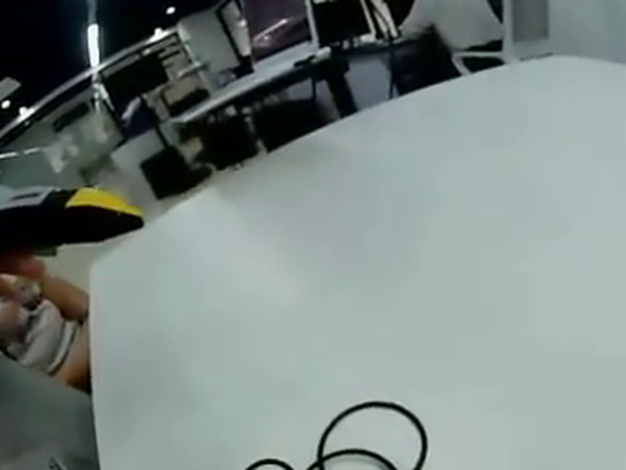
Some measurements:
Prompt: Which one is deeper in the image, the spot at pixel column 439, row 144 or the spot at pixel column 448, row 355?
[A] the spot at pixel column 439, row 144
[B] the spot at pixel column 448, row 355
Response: [A]

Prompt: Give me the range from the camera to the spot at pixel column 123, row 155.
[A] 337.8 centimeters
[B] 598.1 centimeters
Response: [A]

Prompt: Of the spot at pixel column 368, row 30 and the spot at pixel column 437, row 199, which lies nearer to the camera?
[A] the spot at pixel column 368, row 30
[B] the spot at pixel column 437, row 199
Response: [B]

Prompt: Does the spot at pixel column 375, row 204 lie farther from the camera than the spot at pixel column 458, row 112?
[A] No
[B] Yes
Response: [A]

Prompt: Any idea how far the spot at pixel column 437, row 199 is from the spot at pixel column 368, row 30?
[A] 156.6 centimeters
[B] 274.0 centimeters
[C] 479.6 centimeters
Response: [B]

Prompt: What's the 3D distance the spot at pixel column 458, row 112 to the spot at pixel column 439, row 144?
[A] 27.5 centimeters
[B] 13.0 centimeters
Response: [B]

